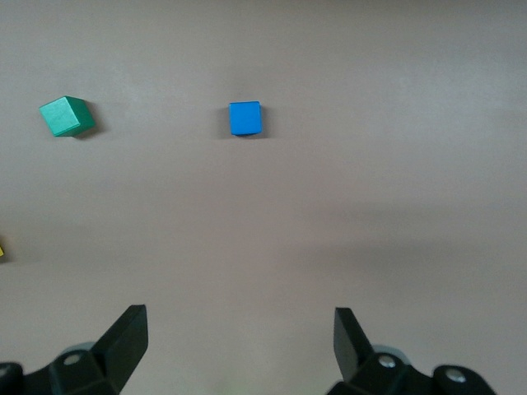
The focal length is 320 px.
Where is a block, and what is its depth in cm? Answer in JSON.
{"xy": [67, 115], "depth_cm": 49.7}
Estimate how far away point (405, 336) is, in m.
0.642
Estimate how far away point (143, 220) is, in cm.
58.1
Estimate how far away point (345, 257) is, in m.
0.606
